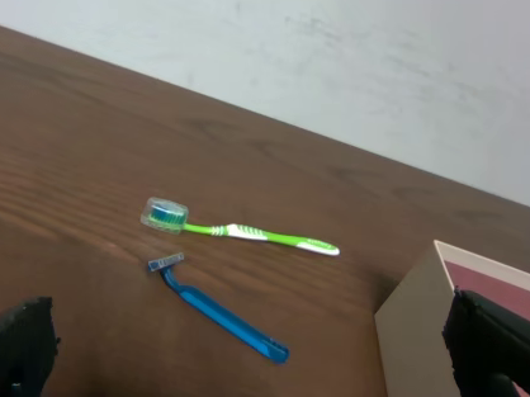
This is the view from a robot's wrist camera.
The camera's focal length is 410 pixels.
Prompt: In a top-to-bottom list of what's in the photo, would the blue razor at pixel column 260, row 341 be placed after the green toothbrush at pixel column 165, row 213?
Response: Yes

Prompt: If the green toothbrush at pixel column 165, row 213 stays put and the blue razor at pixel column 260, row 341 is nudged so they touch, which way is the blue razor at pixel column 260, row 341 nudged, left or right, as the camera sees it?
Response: Left

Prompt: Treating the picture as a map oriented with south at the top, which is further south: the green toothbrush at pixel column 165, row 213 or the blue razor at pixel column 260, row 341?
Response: The green toothbrush

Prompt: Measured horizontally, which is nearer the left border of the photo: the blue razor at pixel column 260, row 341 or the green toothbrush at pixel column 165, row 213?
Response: The green toothbrush

